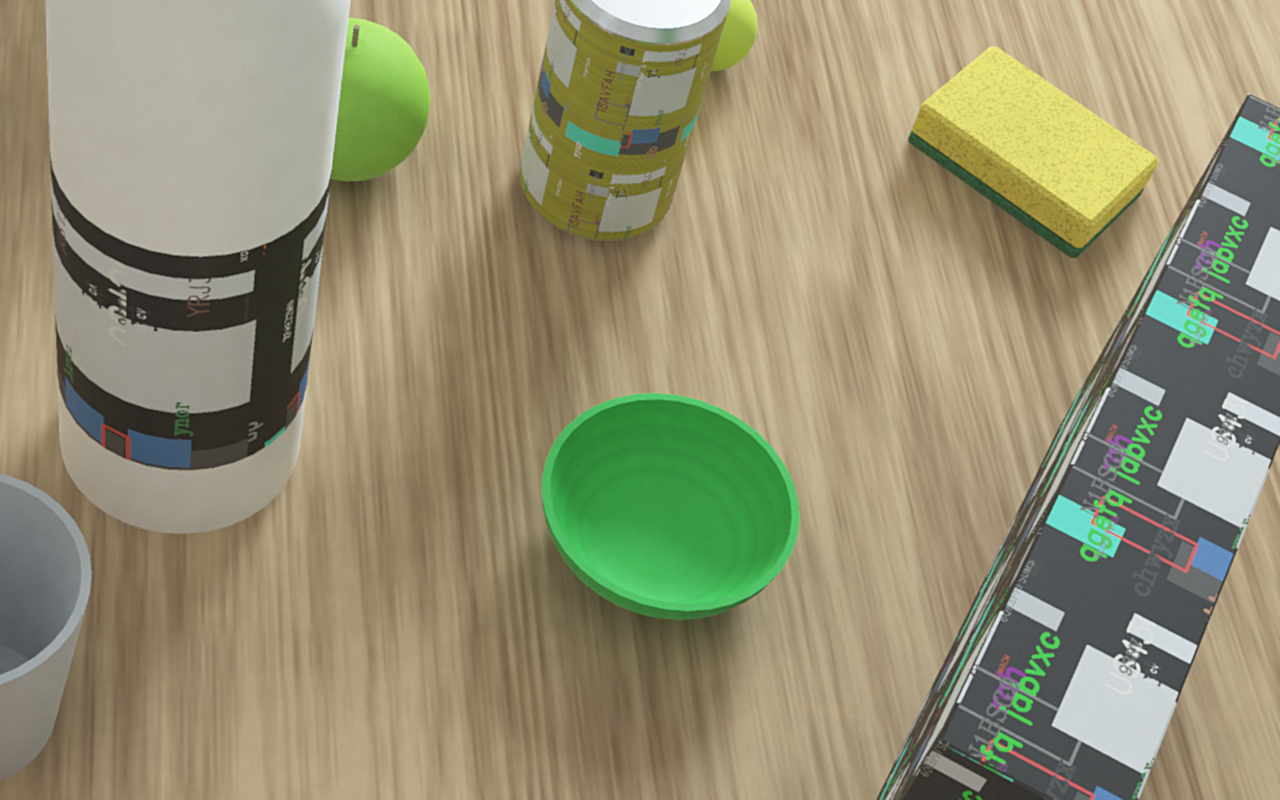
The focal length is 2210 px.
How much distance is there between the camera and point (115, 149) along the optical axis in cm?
64.8

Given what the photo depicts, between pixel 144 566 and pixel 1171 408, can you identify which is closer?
pixel 1171 408

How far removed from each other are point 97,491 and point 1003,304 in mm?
389

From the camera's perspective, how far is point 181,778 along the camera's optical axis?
2.439ft

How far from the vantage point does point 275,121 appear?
25.43 inches

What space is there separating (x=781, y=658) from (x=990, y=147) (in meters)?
0.274

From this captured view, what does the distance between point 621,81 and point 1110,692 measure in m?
0.347

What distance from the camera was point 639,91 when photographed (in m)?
0.850

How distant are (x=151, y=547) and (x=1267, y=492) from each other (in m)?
0.449

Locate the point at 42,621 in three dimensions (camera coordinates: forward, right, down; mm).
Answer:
(735, -199, 74)

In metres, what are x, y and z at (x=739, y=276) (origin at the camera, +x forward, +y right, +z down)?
(0.927, 0.042, -0.052)

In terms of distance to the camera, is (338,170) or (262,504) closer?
(262,504)

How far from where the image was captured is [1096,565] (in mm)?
622

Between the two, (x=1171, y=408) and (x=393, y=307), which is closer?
(x=1171, y=408)

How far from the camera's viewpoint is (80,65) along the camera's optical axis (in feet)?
2.072

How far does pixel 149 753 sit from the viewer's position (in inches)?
29.40

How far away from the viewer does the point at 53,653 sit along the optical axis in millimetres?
669
